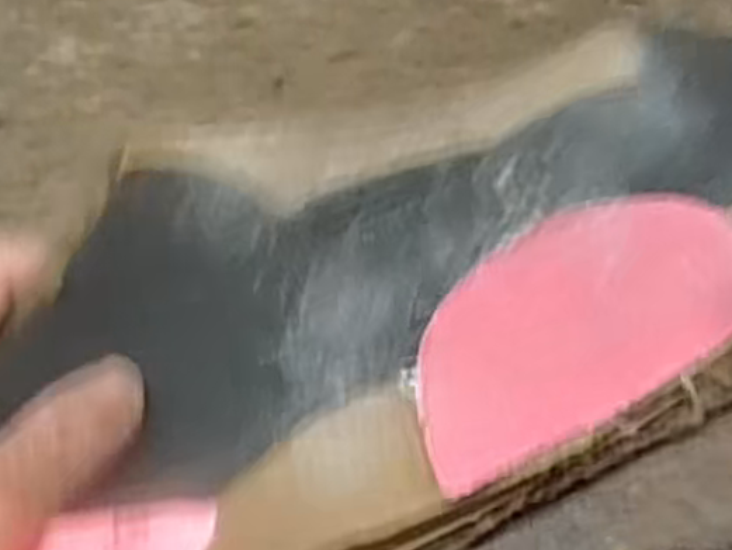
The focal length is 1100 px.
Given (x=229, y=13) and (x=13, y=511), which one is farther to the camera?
(x=229, y=13)

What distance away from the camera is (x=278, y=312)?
0.293 metres

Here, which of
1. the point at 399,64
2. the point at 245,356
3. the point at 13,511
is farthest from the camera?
the point at 399,64

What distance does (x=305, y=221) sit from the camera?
0.976ft

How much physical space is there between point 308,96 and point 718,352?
8.19 inches

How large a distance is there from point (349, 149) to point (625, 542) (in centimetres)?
15.4

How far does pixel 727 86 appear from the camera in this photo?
1.248 feet

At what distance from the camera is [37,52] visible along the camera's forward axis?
495 millimetres

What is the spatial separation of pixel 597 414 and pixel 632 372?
19 millimetres

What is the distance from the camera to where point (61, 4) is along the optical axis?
516 mm

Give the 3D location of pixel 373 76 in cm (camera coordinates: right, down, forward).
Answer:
(0.3, -8.5, 47.8)

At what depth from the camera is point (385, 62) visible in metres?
0.485

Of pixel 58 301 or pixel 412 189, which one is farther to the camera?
pixel 412 189

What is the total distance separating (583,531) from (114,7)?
0.321m

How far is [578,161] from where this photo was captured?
350 mm

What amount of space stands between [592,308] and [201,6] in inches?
10.46

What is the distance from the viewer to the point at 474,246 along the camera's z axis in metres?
0.326

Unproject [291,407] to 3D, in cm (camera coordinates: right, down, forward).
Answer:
(-2.0, 3.5, 29.4)

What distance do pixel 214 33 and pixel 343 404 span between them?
0.839 feet

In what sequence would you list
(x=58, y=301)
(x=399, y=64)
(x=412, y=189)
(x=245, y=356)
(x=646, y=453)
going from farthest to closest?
(x=399, y=64) → (x=646, y=453) → (x=412, y=189) → (x=245, y=356) → (x=58, y=301)

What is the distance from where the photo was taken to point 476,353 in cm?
31.9

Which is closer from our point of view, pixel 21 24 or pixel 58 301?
pixel 58 301

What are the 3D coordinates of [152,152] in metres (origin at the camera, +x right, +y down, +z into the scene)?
(-0.053, -0.030, 0.271)
